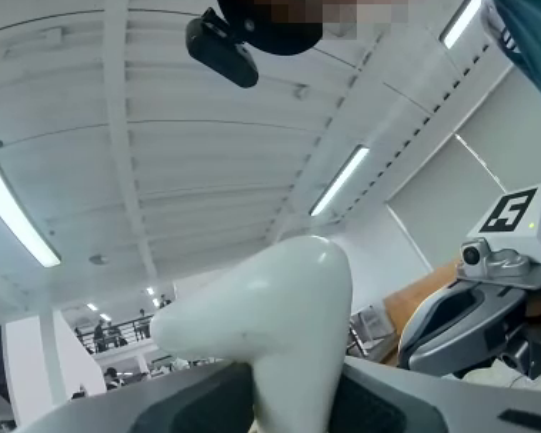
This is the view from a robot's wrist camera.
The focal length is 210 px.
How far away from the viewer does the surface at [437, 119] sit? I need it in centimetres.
The surface at [437, 119] sits about 270.7 cm away.

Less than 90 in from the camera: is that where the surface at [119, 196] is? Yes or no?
yes

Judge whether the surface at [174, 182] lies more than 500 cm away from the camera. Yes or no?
no

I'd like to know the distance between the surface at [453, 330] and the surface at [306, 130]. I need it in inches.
About 90.3 in apart.

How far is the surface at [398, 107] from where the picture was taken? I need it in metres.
2.378 m or so.

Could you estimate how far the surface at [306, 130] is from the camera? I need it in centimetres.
Approximately 217.3 cm.

